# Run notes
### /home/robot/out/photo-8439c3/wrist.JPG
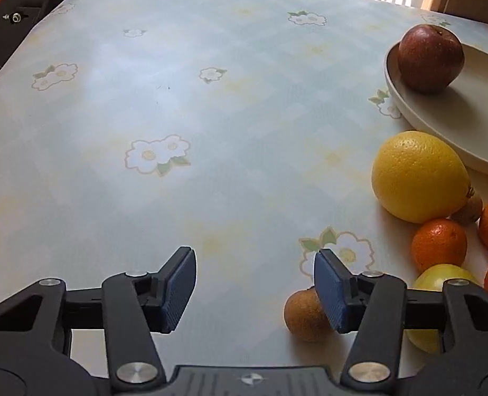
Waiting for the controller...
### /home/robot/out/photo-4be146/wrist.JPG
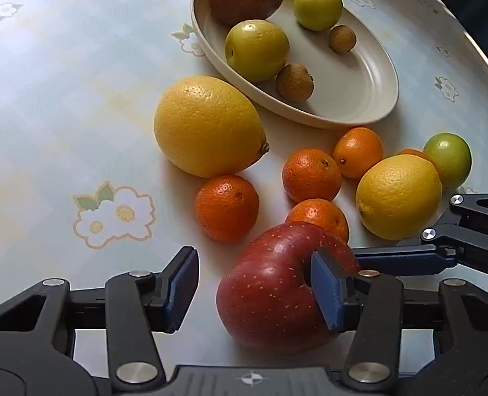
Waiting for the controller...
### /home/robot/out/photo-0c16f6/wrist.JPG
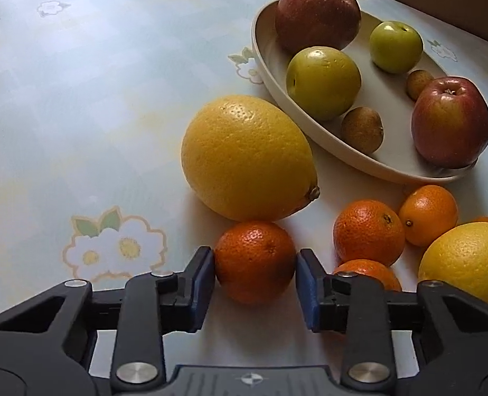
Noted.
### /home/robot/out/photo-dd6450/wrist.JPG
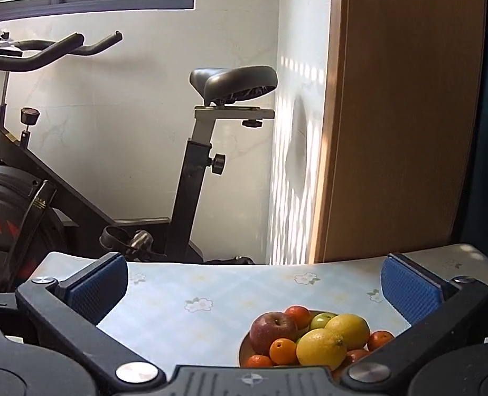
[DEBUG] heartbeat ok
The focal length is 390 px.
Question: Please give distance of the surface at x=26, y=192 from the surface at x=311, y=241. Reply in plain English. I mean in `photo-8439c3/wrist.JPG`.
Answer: The actual distance between the surface at x=26, y=192 and the surface at x=311, y=241 is close to 190 millimetres.

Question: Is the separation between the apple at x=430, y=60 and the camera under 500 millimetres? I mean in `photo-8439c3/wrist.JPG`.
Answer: yes

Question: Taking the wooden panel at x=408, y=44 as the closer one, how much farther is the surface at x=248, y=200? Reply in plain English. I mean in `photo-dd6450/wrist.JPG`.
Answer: Relative to the camera, the surface at x=248, y=200 is deeper than the wooden panel at x=408, y=44 by 776 millimetres.

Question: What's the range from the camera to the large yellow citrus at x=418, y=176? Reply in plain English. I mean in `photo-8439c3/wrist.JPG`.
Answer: The camera is separated from the large yellow citrus at x=418, y=176 by 209 millimetres.

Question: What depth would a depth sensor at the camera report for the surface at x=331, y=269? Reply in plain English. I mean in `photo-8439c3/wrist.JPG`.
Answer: The depth of the surface at x=331, y=269 is 124 millimetres.

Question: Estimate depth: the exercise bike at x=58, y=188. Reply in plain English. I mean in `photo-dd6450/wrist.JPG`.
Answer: The estimated depth of the exercise bike at x=58, y=188 from the camera is 1002 millimetres.

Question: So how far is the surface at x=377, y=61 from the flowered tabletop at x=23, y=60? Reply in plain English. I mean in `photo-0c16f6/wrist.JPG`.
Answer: The actual distance between the surface at x=377, y=61 and the flowered tabletop at x=23, y=60 is close to 274 millimetres.

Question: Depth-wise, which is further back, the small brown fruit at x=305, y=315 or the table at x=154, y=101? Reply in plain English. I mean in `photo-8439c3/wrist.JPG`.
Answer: Between the small brown fruit at x=305, y=315 and the table at x=154, y=101, the object deeper in the scene is the table.

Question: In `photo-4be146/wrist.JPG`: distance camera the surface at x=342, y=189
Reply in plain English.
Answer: The camera is separated from the surface at x=342, y=189 by 275 millimetres.

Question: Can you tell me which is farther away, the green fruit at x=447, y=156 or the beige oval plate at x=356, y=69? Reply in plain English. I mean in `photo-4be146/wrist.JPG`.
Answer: For the green fruit at x=447, y=156 versus the beige oval plate at x=356, y=69, the deeper object is the beige oval plate.

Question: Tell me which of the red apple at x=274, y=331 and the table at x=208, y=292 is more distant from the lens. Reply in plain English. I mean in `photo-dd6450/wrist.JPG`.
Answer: When the red apple at x=274, y=331 and the table at x=208, y=292 are compared by camera distance, the farther is the table.

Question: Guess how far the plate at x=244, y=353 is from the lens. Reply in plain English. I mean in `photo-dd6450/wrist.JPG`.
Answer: Seen from the camera, the plate at x=244, y=353 lies at a depth of 496 millimetres.

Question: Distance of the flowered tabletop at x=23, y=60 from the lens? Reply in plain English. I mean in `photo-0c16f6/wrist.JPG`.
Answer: The flowered tabletop at x=23, y=60 is at a depth of 207 millimetres.

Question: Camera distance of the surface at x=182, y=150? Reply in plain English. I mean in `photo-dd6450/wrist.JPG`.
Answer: Judging by eye, the surface at x=182, y=150 is 1292 millimetres from the camera.

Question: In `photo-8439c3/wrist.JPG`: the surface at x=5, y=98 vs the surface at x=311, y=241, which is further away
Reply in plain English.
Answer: Comparing the surface at x=5, y=98 with the surface at x=311, y=241, the object at greater depth is the surface at x=5, y=98.

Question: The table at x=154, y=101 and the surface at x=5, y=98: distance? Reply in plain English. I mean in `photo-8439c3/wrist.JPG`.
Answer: The surface at x=5, y=98 lies at a distance from the table at x=154, y=101 of about 143 millimetres.

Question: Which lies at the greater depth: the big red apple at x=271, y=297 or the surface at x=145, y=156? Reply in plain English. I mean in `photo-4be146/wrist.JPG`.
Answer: Of the big red apple at x=271, y=297 and the surface at x=145, y=156, the one sitting further away is the surface at x=145, y=156.

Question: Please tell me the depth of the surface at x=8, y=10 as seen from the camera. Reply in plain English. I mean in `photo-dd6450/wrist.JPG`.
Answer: The camera sees the surface at x=8, y=10 at a depth of 1113 millimetres.

